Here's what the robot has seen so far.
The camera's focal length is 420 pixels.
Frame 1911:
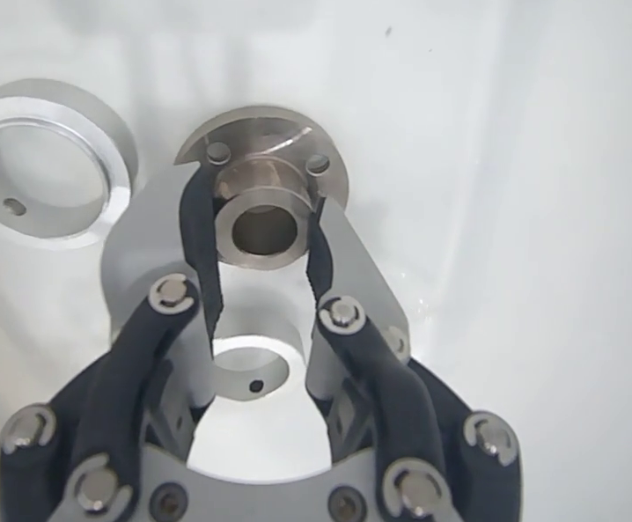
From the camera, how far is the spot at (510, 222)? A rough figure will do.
163 millimetres.

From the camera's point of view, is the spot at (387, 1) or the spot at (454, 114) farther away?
The spot at (454, 114).

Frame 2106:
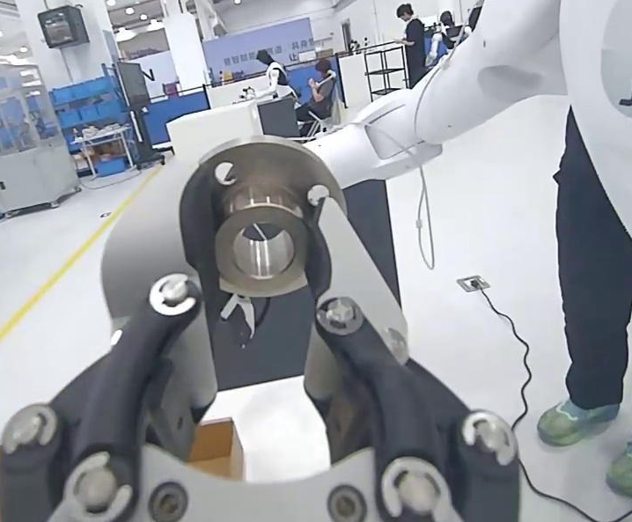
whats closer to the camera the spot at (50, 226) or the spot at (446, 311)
The spot at (446, 311).

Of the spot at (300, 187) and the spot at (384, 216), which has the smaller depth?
The spot at (300, 187).

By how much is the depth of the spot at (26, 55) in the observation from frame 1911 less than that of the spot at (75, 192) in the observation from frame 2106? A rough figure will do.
5669 millimetres.

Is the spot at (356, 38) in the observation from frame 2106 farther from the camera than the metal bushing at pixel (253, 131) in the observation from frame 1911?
Yep.

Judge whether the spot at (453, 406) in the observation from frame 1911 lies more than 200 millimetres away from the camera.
Nope.

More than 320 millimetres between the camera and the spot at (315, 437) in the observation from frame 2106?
Yep.

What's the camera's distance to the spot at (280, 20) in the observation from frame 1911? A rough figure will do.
102 millimetres.

